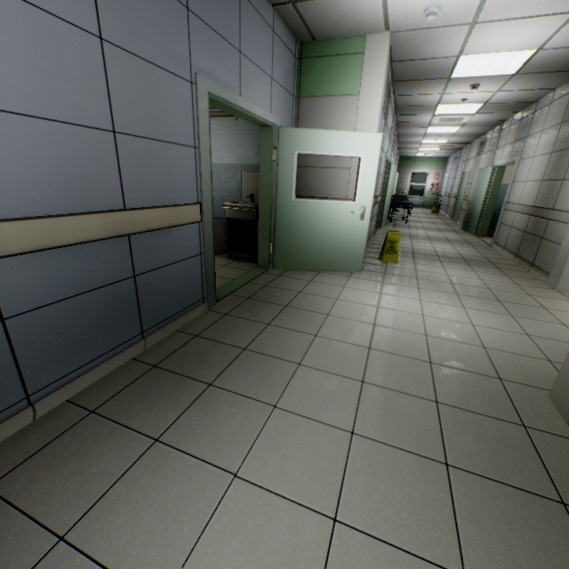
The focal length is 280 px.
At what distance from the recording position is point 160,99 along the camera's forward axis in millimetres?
2117

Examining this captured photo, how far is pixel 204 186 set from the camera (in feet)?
8.95

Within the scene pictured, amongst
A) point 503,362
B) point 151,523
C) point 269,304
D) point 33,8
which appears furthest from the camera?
point 269,304

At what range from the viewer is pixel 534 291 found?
14.1 ft

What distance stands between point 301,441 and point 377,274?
141 inches

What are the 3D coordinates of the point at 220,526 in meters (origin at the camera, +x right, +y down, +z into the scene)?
(-0.27, 1.02, 1.20)

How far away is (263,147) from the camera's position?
4031 mm

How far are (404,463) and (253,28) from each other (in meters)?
4.16

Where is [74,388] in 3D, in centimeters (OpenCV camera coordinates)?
(-137, 68, 185)

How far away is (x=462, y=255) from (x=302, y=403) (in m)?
6.07

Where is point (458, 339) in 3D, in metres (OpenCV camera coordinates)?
(1.71, 0.54, 2.80)

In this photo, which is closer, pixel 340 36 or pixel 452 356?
pixel 452 356

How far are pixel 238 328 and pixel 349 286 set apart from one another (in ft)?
6.33

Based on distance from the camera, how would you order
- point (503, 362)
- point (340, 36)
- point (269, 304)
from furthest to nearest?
point (340, 36)
point (269, 304)
point (503, 362)

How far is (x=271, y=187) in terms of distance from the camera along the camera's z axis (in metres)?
4.18

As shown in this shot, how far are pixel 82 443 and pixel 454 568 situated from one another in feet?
5.98

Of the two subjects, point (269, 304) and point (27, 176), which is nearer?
point (27, 176)

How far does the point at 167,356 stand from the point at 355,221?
3.29 m

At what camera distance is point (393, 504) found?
51.9 inches

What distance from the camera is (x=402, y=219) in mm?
12188

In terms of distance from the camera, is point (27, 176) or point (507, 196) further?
point (507, 196)

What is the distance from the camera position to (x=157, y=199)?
225 cm

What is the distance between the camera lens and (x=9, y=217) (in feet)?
4.62
